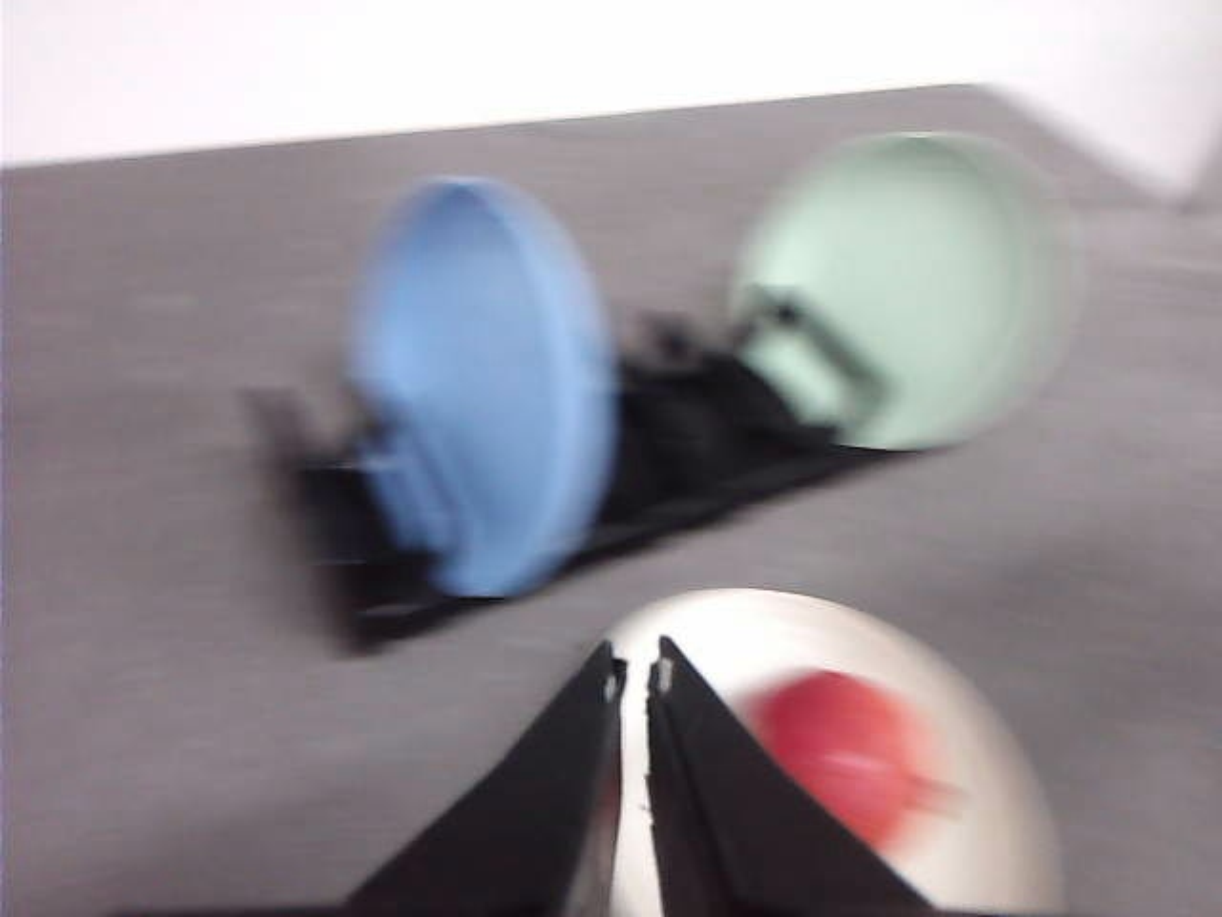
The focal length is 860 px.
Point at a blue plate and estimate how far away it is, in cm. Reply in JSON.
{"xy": [482, 354], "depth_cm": 44.4}
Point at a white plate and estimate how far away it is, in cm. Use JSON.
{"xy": [978, 851], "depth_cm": 39.7}
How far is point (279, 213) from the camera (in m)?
0.680
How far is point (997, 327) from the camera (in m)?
0.519
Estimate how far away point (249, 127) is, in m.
0.731
